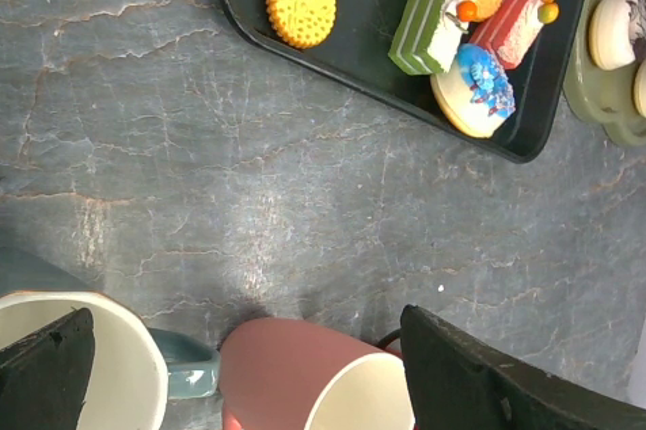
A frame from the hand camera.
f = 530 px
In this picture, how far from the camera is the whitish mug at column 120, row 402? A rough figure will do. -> Around 20 centimeters
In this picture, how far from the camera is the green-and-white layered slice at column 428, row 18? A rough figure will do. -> Around 35 centimeters
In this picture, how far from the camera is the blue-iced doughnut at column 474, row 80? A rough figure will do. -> Around 36 centimeters
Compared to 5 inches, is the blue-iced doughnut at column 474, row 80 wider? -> Nope
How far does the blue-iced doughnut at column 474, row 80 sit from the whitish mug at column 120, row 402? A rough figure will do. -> Around 31 centimeters
